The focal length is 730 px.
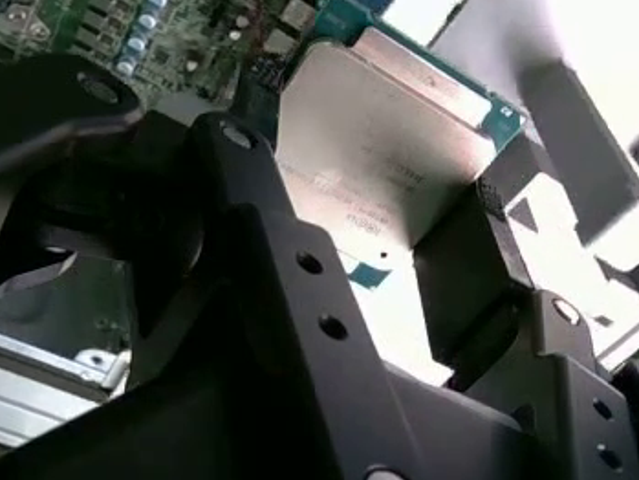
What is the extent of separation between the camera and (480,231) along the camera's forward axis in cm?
14.6

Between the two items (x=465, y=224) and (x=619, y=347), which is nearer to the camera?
(x=465, y=224)

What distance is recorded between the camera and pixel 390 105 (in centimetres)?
14.2

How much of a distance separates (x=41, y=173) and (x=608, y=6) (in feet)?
1.181

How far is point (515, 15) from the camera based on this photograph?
0.388m

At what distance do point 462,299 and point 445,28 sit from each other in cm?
28.2

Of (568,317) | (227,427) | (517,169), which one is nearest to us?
(227,427)

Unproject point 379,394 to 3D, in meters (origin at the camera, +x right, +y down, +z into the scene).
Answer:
(0.007, 0.017, 0.078)

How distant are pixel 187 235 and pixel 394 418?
4.8 centimetres

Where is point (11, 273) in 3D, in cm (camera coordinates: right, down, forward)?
(-4.2, 0.5, 9.9)

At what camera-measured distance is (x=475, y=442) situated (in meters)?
0.092

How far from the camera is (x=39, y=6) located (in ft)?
1.194

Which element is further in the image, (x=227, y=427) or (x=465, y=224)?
(x=465, y=224)

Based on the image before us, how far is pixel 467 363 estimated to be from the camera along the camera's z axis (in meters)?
0.134

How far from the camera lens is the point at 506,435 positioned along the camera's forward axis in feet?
0.315

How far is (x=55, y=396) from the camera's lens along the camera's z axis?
1.047ft

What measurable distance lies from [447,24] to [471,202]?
0.266m

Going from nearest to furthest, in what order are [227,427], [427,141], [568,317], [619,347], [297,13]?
[227,427] → [568,317] → [427,141] → [297,13] → [619,347]

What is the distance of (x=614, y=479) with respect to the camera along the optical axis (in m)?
0.088

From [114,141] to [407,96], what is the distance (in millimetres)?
60

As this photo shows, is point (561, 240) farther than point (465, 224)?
Yes

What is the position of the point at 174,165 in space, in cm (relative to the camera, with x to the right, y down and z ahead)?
(-2.2, -1.1, 11.1)
